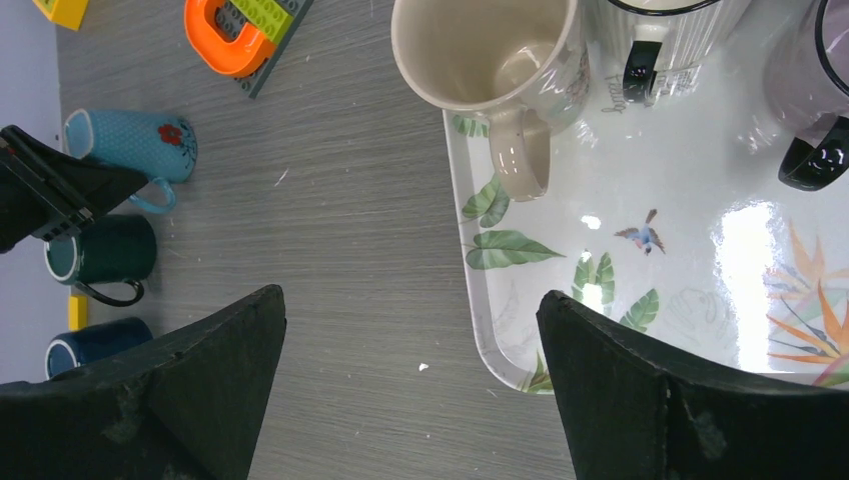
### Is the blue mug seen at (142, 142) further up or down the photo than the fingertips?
up

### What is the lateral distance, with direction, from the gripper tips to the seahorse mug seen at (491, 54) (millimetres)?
right: 55 mm

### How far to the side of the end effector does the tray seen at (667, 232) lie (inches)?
right: 6.8 in

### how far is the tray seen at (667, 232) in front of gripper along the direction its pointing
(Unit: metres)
about 0.113 m

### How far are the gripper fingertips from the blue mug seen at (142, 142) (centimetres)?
about 44.4 cm

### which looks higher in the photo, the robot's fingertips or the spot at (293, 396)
the robot's fingertips

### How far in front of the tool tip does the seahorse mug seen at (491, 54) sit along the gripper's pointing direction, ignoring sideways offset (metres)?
about 0.219 m

